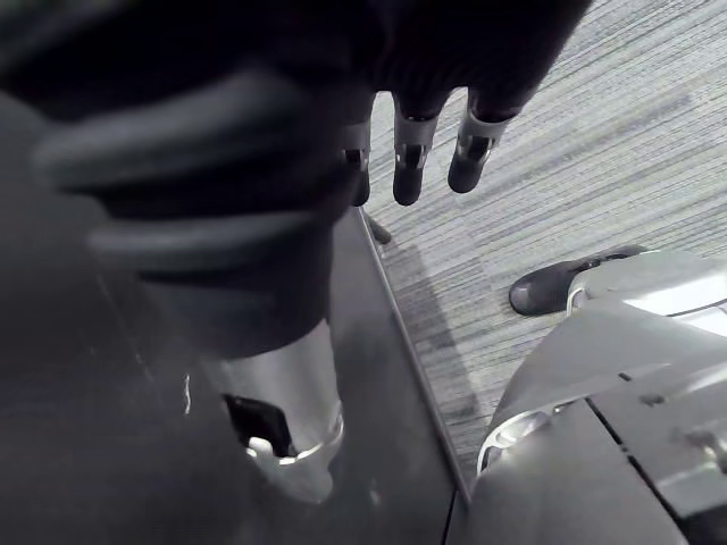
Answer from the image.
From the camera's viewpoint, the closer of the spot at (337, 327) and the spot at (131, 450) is the spot at (131, 450).
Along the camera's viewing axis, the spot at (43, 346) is 9.4 cm out.
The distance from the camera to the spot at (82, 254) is 11.4 cm.
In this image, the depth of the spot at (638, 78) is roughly 49.6 cm.
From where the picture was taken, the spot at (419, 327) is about 61.9 cm away.
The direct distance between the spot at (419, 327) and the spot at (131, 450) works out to 55.0 cm.
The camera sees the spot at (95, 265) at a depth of 11.7 cm.
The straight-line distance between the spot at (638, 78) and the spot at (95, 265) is 70.1 cm.
